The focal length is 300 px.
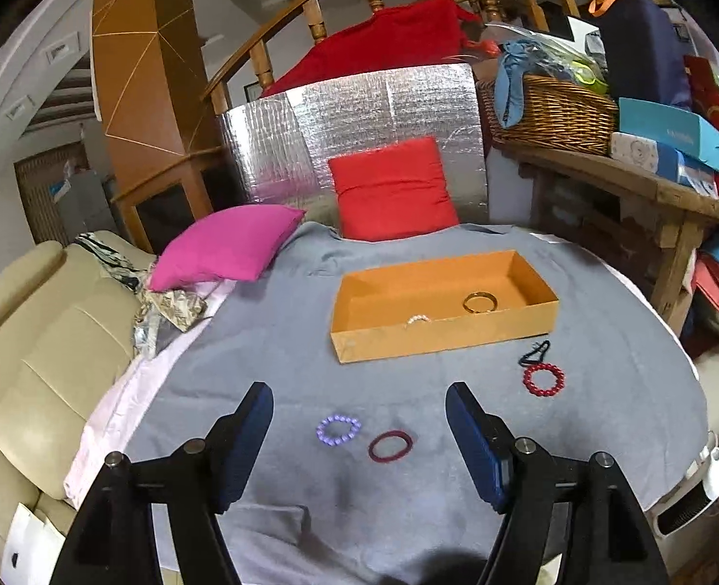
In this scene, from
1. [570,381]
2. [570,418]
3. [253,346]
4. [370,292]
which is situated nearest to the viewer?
[570,418]

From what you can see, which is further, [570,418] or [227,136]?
[227,136]

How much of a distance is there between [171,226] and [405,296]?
96.8 cm

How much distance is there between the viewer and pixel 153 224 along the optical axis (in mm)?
974

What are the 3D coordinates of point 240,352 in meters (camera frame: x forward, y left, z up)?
(0.547, 0.237, -0.118)

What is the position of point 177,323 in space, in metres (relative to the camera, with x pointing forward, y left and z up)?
(0.700, 0.497, -0.078)

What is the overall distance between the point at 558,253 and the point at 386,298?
0.454m

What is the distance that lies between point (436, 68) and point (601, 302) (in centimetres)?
95.6

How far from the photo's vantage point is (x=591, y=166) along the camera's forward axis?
0.483 meters

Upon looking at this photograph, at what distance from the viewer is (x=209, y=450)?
0.067 metres

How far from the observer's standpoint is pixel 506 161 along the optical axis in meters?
1.040

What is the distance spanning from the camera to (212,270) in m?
0.641

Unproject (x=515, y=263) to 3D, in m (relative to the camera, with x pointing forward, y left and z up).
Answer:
(0.550, -0.320, 0.063)

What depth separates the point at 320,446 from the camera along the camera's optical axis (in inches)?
13.49

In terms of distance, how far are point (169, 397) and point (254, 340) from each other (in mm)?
216

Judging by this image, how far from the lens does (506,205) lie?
3.745ft

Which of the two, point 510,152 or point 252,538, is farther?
point 510,152

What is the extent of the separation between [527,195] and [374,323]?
40.57 inches

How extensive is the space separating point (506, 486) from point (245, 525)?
1.145 ft

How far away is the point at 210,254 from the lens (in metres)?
0.652

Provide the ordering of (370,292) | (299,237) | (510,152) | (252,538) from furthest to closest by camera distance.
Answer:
(510,152) > (299,237) > (370,292) > (252,538)

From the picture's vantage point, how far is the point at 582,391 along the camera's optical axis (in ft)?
1.007

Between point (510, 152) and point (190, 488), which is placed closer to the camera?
point (190, 488)
